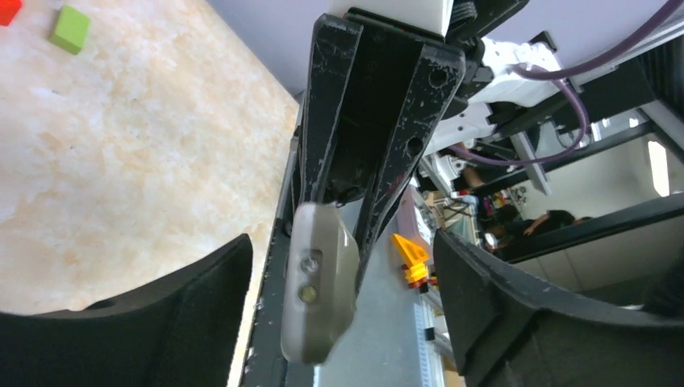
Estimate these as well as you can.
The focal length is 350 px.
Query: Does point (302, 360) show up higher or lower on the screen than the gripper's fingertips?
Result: Lower
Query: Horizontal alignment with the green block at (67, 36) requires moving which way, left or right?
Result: Left
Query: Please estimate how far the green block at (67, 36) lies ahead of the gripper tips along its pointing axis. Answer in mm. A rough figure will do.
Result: Around 276 mm
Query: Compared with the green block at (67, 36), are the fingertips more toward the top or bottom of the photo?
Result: Bottom
